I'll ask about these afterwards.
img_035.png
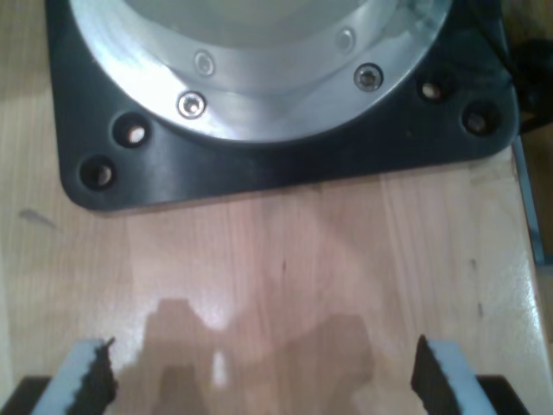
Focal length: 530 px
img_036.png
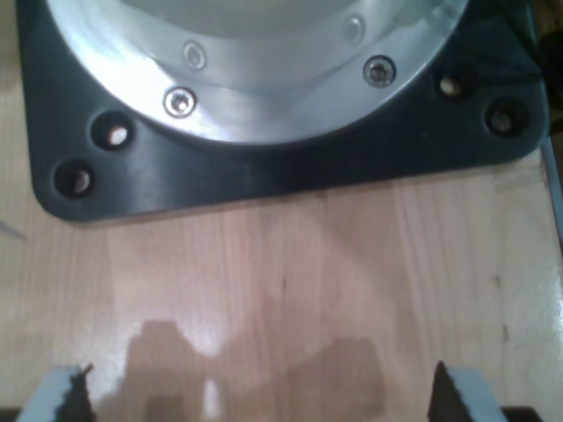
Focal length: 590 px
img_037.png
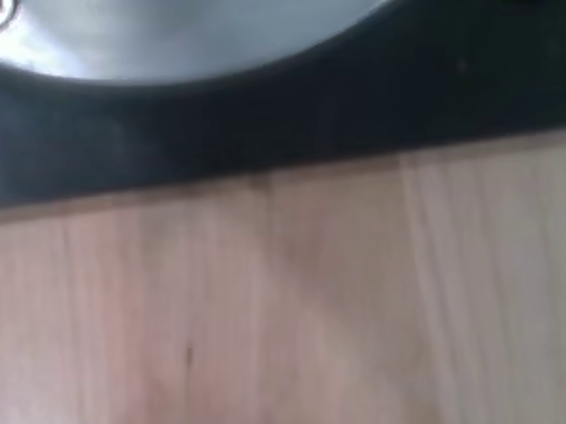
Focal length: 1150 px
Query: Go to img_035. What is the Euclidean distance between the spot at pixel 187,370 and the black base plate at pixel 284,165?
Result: about 73 millimetres
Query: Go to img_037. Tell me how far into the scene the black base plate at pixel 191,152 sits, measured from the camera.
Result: about 169 millimetres
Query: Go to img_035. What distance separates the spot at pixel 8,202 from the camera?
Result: about 177 millimetres
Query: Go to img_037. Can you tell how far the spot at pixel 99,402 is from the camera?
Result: about 168 millimetres
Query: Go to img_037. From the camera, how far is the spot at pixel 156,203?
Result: about 172 millimetres
